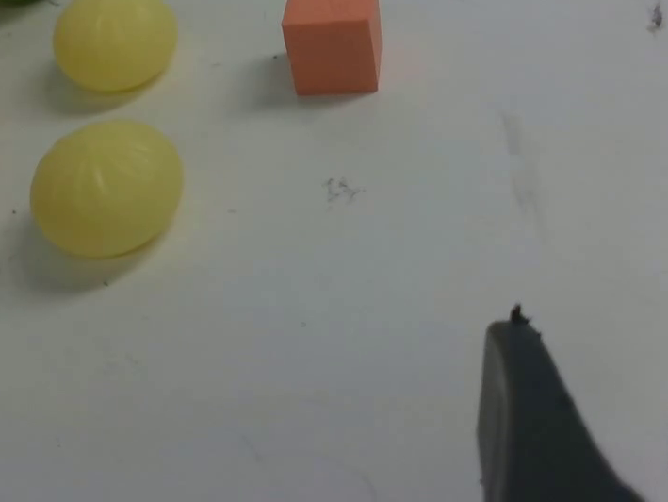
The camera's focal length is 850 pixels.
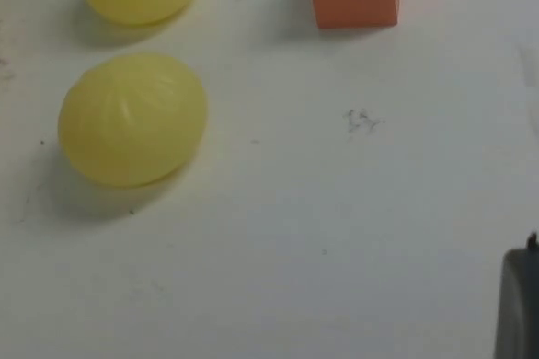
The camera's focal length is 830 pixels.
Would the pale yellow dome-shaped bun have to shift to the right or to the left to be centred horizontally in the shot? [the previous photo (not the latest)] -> Right
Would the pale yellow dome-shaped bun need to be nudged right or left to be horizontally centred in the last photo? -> Right
